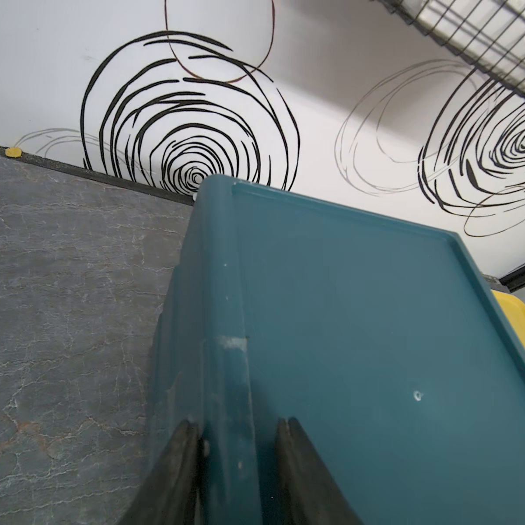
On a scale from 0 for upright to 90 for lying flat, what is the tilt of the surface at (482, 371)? 89°.
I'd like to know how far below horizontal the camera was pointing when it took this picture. 47°.
